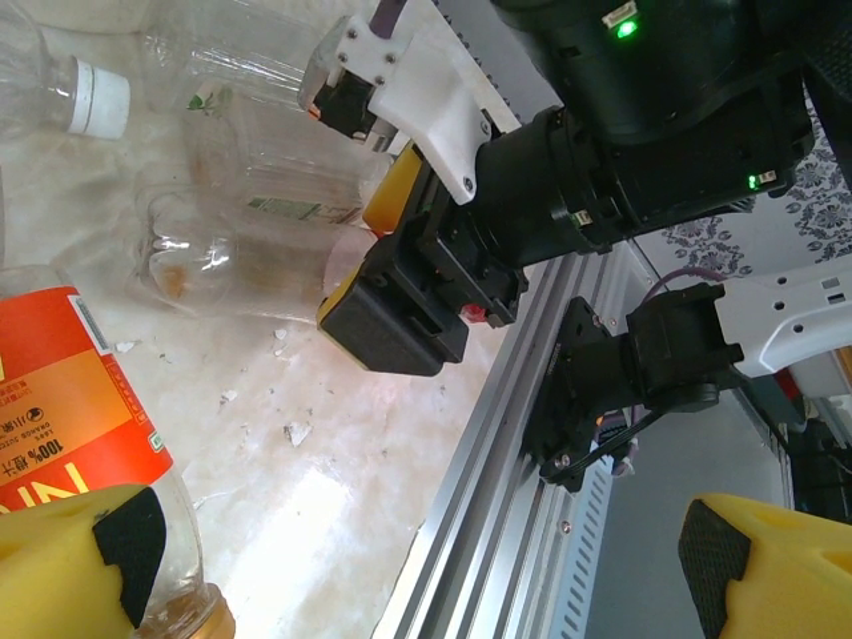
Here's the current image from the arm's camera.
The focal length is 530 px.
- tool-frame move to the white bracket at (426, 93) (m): right 0.002, up 0.064, forward 0.133
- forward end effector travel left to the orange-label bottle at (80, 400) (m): 0.072
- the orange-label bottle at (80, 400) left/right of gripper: left
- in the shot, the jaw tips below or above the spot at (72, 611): above
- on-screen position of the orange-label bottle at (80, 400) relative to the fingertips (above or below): above
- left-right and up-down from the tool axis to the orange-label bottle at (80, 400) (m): left 0.112, down 0.025
